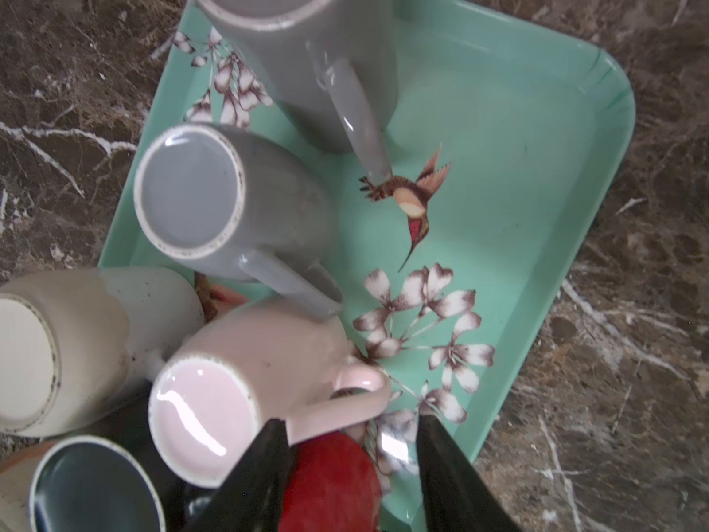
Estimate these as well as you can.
Please report the distance between the lens and pixel (83, 483). Answer in metres. Use a full sentence.
The range from the camera to pixel (83, 483) is 0.142 m.
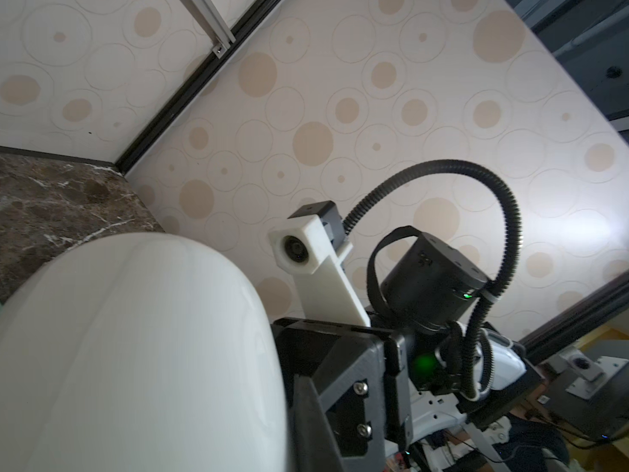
Please report the distance between the lens and pixel (409, 44). Answer in metres. Use a full sentence.
The range from the camera to pixel (409, 44) is 0.702 m.
